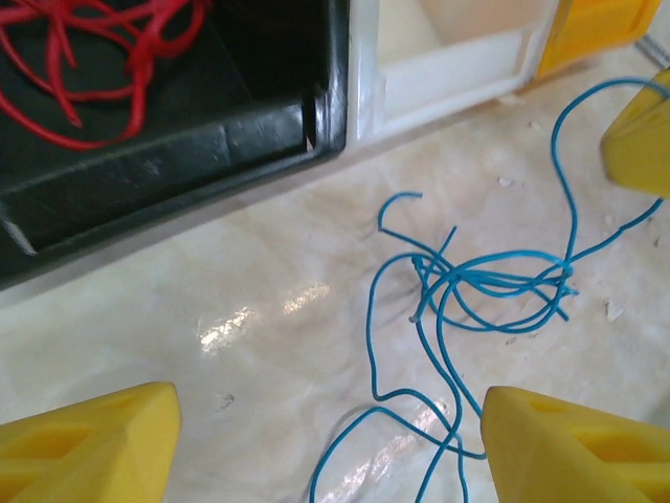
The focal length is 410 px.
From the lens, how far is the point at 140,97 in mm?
120

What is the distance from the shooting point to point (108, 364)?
13.5 cm

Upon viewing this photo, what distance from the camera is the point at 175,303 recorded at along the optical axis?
148 millimetres

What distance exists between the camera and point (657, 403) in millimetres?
226

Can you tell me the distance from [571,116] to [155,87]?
24.6cm

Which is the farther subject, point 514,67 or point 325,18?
point 514,67

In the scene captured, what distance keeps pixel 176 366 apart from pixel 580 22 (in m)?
0.251

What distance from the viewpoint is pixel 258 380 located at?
0.498 feet

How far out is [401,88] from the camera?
0.156m

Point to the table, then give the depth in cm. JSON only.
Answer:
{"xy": [158, 304], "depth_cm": 14.6}

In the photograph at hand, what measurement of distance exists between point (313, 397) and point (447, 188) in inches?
4.77

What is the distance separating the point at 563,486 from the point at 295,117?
0.119m

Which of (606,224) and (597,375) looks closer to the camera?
(597,375)

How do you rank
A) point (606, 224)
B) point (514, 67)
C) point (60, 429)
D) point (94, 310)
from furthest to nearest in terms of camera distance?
point (606, 224)
point (514, 67)
point (94, 310)
point (60, 429)

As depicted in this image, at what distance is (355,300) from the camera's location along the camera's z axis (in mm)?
174

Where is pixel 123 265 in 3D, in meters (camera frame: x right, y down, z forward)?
(-0.072, 0.004, 0.144)

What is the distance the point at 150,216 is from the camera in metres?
0.122

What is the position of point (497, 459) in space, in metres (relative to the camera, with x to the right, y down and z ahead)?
(0.036, 0.044, 0.087)
